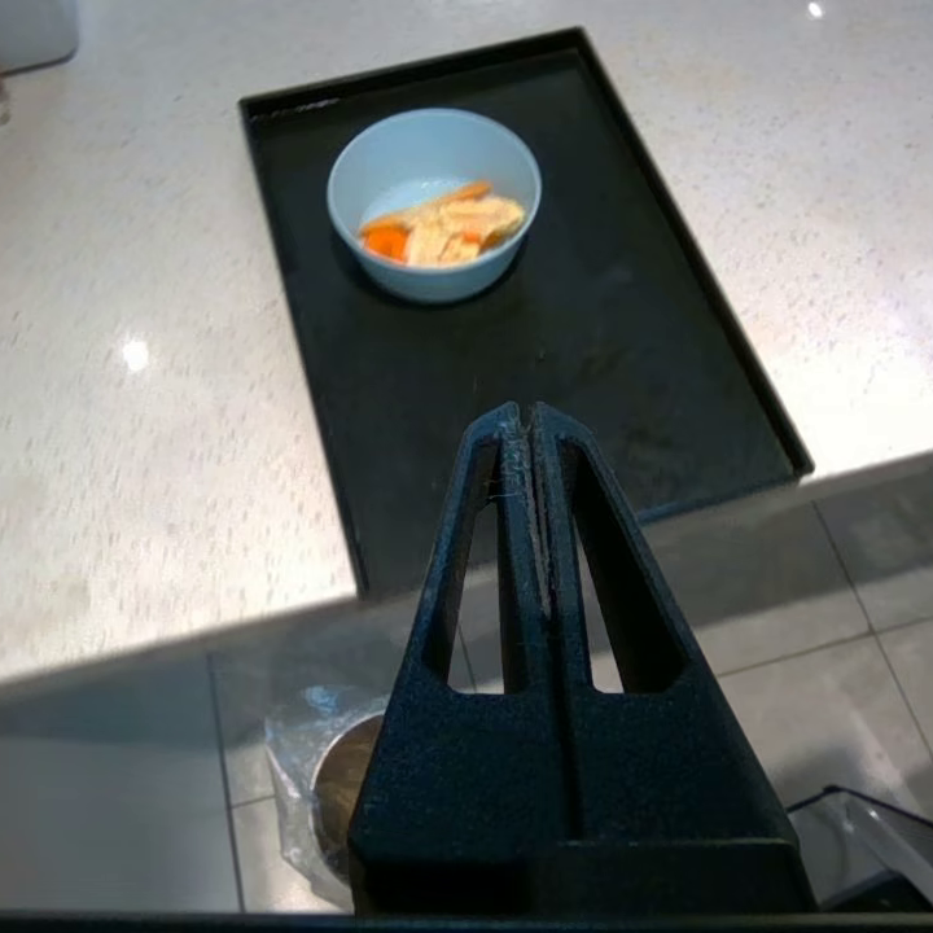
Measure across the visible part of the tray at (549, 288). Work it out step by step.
Real span ≈ 25.3 cm
Opposite edges: (301, 350), (699, 251)
Apparent span = √((699 - 301)² + (350 - 251)²) = 410 px
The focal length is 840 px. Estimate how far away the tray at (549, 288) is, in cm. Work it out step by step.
Depth = focal length × real span / apparent span = 840 × 25.3 / 410 = 51.8 cm
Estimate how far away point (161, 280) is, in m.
0.520
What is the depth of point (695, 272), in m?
0.517
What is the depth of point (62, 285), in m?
0.517
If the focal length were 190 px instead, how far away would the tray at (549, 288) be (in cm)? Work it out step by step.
Depth = focal length × real span / apparent span = 190 × 25.3 / 410 = 11.7 cm
